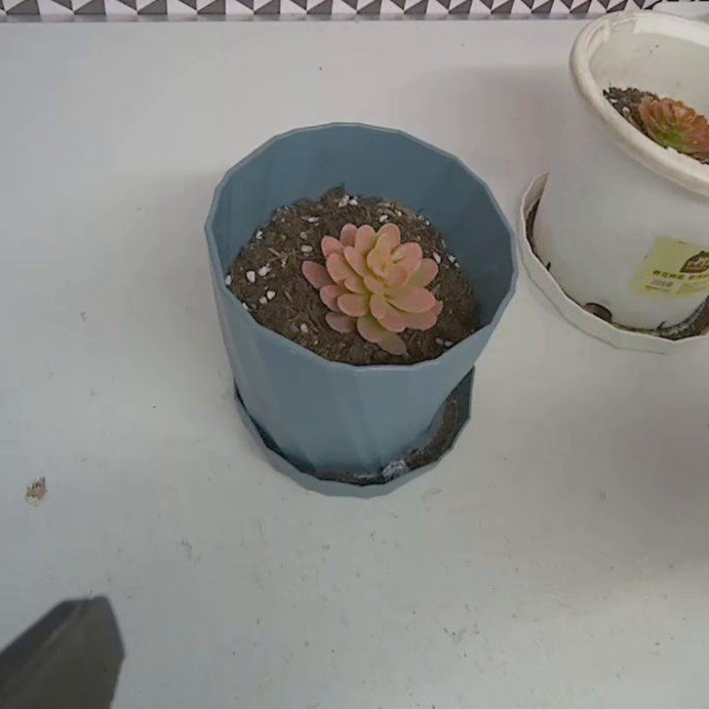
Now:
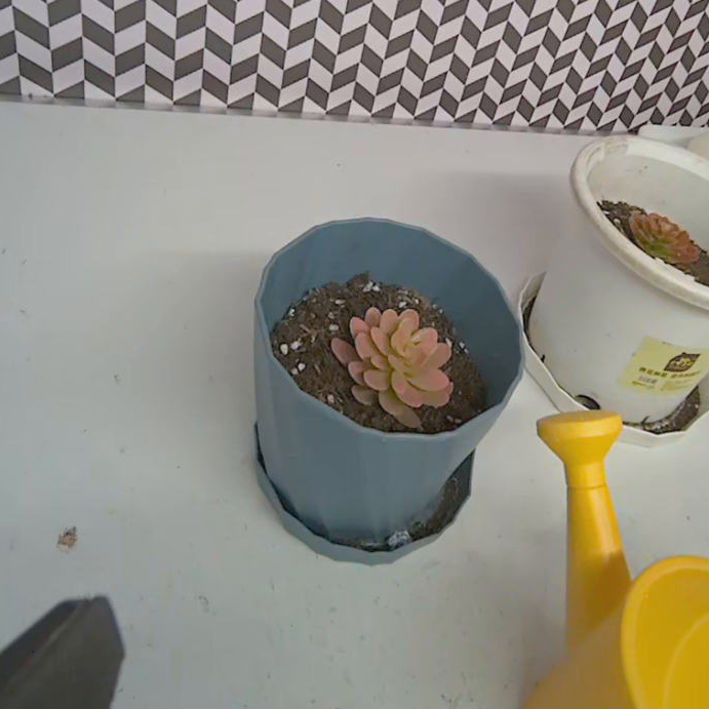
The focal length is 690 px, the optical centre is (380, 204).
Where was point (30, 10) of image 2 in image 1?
out of view
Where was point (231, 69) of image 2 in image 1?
out of view
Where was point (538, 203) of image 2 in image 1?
[537, 95]
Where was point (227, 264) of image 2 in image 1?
[195, 184]
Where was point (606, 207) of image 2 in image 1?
[613, 95]
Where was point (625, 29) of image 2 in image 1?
out of view
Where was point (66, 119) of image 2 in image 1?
[20, 41]
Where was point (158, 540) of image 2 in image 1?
[134, 486]
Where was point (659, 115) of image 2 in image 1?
out of view
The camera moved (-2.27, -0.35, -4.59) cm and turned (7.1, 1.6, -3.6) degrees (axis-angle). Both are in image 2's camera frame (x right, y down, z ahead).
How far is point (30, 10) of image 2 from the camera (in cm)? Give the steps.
Match in image 1: out of view, so can't triangulate
Estimated depth: about 58.5 cm
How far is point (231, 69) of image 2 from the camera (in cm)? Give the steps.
Match in image 1: out of view, so can't triangulate
Estimated depth: about 67.6 cm
